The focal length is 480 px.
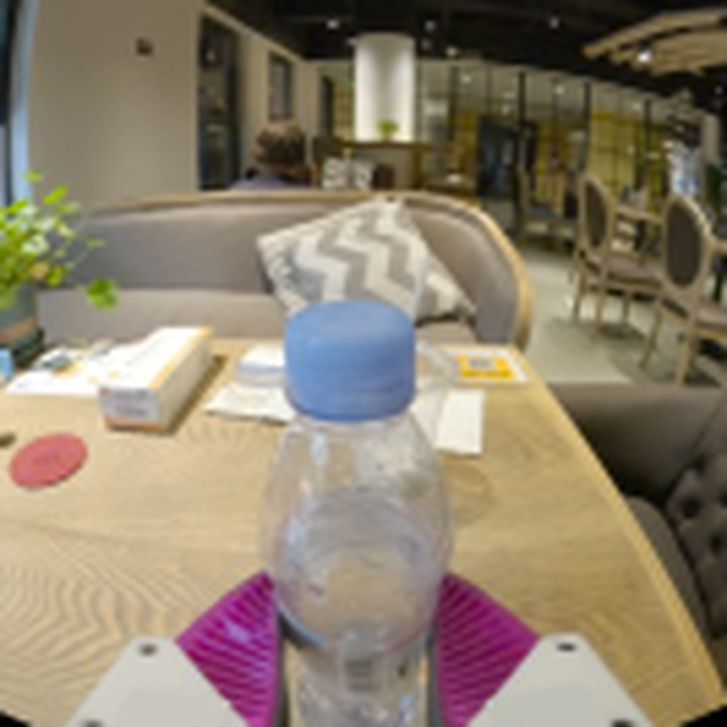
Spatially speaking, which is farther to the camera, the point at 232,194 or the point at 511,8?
the point at 511,8

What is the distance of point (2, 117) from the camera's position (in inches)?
53.55

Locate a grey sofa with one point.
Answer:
(183, 259)

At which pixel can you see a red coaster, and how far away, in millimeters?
[46,467], 376 millimeters

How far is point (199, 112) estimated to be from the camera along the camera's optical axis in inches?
134.46

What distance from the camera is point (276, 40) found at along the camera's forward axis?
169.01 inches

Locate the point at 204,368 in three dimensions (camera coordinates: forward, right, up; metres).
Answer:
(0.548, -0.189, -0.005)

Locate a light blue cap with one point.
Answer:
(352, 352)

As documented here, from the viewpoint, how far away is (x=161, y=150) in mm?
2717

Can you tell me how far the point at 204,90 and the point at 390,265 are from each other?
329.8cm

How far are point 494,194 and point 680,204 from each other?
14.296 ft

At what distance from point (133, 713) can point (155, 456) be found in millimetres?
378

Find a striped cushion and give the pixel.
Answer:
[363,259]

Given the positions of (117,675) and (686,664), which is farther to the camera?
(686,664)

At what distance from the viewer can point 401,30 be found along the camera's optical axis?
4.282 m

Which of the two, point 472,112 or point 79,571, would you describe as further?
point 472,112

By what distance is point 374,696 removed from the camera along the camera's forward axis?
0.129 metres

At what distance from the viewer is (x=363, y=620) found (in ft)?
0.337

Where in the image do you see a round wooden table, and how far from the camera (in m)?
(73, 543), 0.299 m

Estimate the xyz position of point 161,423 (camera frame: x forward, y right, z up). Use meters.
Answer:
(0.442, -0.200, -0.058)

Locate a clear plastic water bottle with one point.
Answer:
(352, 543)

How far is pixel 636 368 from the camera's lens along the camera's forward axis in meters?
2.367

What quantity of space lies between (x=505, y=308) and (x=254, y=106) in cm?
433.8
